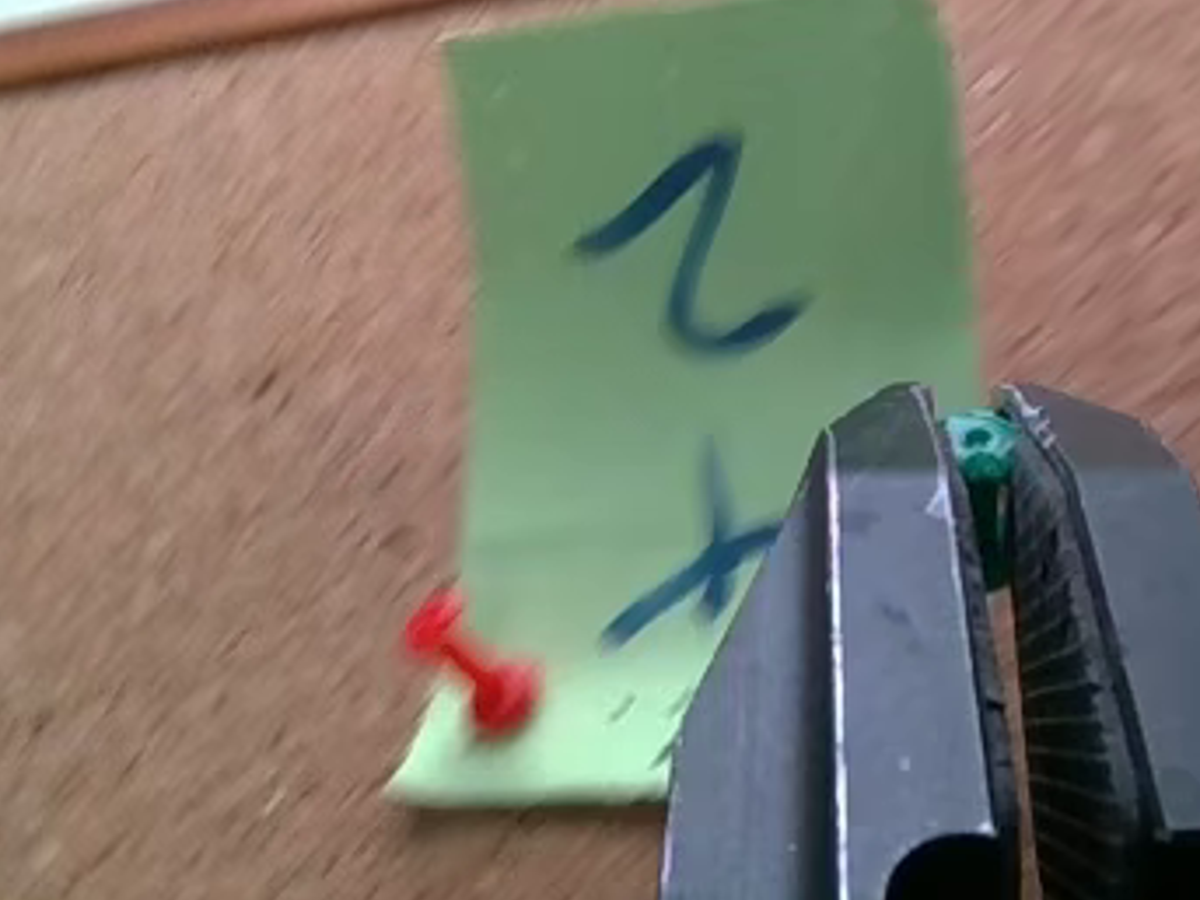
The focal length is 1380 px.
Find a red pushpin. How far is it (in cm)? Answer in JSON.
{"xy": [477, 670], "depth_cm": 11.7}
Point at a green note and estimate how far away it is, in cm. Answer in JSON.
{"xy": [701, 383], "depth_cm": 13.1}
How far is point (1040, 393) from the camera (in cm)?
9.6
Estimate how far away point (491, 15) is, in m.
0.20
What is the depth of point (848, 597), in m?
0.07
